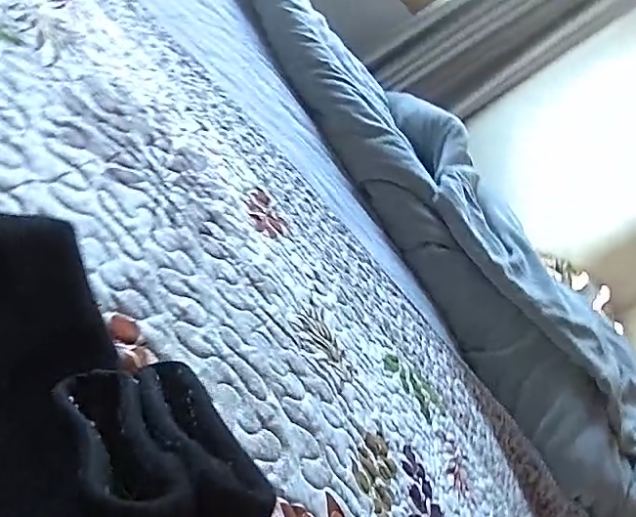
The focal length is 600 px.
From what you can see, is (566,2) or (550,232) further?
(550,232)

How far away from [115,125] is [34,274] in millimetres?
216

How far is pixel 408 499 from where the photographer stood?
439mm

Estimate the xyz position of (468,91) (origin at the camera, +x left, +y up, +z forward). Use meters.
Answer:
(-0.522, 0.572, 1.939)

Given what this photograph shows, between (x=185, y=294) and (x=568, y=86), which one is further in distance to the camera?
(x=568, y=86)

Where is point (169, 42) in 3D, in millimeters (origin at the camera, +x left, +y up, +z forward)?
(169, 277, 706)

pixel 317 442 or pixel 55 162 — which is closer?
pixel 55 162

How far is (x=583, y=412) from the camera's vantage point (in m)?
0.832

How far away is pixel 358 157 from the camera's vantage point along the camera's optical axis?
1.072m

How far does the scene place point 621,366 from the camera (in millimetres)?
1000

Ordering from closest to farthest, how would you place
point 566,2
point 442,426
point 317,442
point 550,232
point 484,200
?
point 317,442, point 442,426, point 484,200, point 566,2, point 550,232

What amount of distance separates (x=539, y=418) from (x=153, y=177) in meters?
0.686

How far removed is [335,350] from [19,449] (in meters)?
0.333

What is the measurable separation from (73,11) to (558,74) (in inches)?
71.61

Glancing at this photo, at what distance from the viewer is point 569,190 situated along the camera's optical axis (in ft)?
6.917

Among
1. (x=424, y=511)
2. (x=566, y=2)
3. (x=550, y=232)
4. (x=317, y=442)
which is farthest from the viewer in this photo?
(x=550, y=232)

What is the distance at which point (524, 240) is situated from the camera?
3.684 ft

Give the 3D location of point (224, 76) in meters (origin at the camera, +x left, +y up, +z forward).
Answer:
(0.122, 0.265, 0.835)

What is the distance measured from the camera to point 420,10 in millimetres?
2022

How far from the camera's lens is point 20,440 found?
0.172m

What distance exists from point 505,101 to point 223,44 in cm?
130.5

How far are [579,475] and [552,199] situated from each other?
60.13 inches

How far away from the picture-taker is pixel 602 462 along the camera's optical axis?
0.798m
